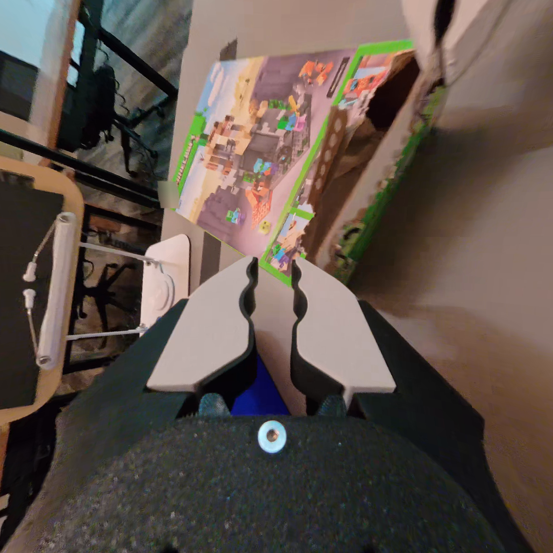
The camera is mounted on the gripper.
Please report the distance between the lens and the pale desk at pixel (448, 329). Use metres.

0.201m

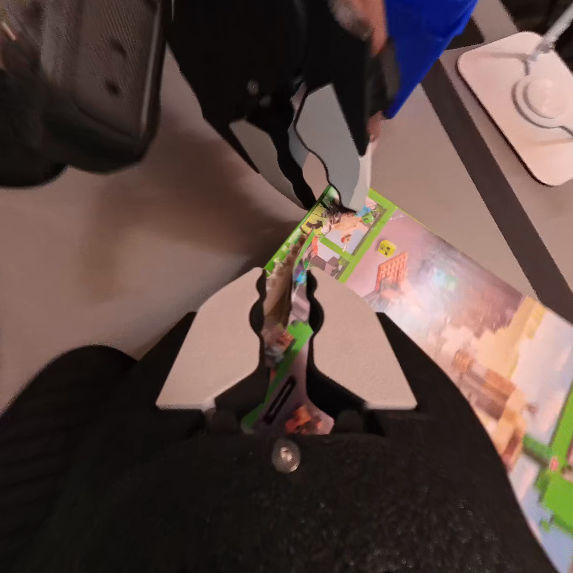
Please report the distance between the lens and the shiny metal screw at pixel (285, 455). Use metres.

0.052m

